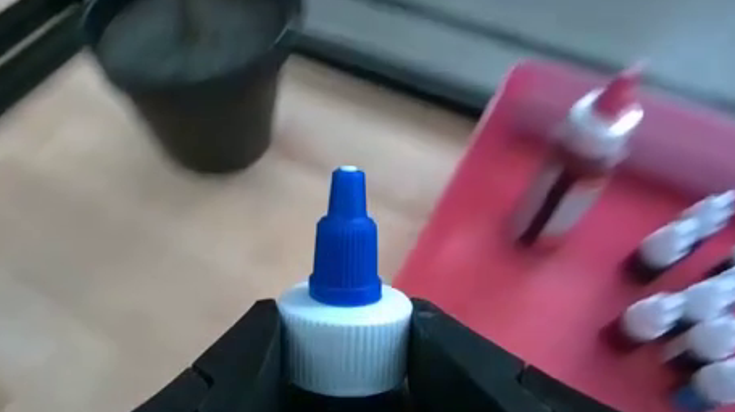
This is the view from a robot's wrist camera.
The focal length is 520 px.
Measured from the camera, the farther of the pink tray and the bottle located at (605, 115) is the pink tray.
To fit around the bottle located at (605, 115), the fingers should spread 30 millimeters.
